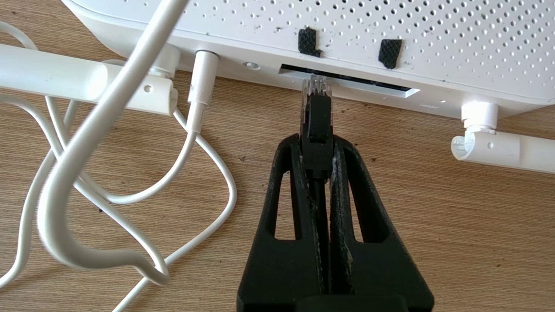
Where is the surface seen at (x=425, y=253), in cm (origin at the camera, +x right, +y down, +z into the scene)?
(6.9, 4.5, 14.4)

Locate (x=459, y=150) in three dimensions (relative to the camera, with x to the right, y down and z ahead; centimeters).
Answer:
(8.0, -0.2, 13.6)

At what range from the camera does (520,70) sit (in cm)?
12.1

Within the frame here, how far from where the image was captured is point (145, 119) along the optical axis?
5.45 inches

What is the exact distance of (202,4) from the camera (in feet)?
0.363

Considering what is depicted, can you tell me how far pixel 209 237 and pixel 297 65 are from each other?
80mm

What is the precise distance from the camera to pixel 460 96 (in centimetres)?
12.5

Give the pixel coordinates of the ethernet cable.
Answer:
[318,126]

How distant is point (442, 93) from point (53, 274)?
17.2 cm

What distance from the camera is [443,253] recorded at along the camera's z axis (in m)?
0.145

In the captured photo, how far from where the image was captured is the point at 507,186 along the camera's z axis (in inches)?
6.00

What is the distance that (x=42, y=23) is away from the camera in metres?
0.138

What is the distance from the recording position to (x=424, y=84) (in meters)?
0.119

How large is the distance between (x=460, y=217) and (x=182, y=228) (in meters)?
0.129

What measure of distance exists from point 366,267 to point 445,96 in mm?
87
